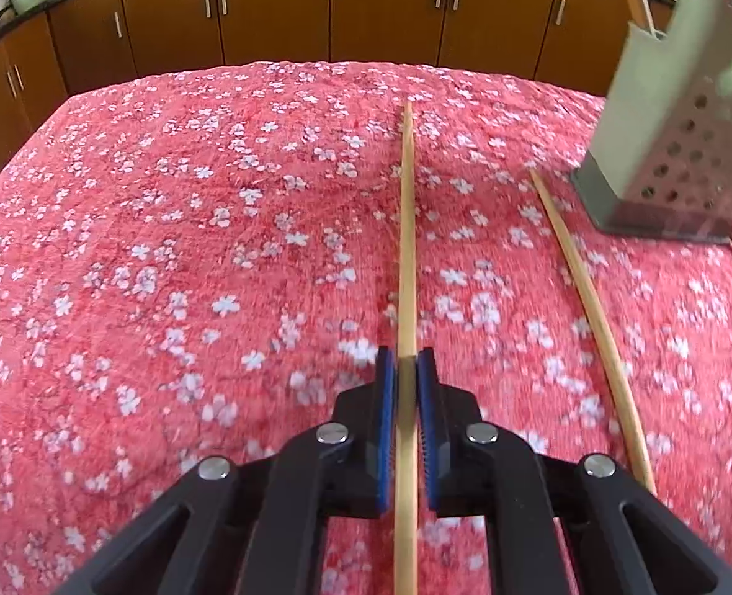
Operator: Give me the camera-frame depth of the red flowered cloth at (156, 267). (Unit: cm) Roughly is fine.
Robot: 16 cm, roughly.
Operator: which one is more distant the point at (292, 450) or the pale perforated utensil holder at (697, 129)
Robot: Probably the pale perforated utensil holder at (697, 129).
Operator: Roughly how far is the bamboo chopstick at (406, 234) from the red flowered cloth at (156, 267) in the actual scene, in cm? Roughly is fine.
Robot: Roughly 12 cm in a straight line.
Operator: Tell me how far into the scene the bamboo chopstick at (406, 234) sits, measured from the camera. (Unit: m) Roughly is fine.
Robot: Maybe 0.16 m.
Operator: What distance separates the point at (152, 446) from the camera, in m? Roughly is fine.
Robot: The depth is 0.11 m.
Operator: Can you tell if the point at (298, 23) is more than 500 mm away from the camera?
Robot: Yes.
